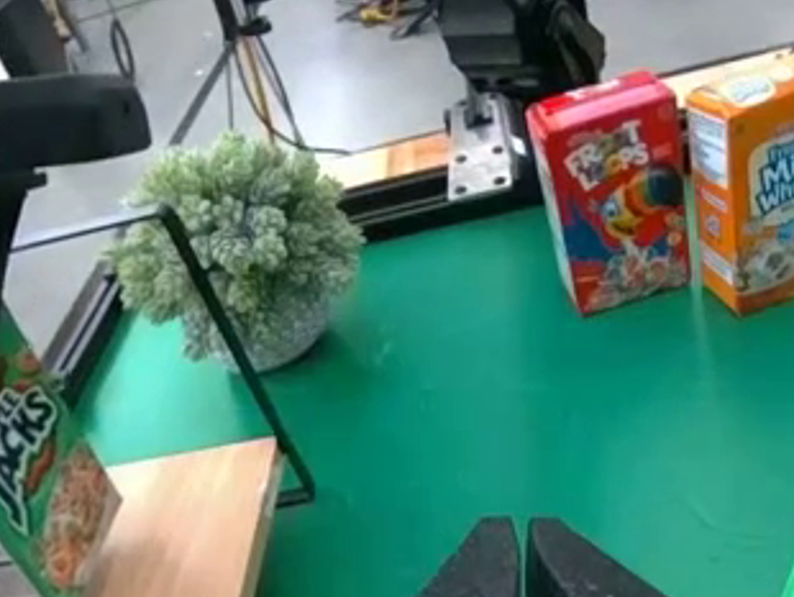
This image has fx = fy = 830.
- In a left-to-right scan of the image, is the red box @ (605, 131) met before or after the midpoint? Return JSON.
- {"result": "after"}
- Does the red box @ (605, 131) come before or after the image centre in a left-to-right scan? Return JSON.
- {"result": "after"}
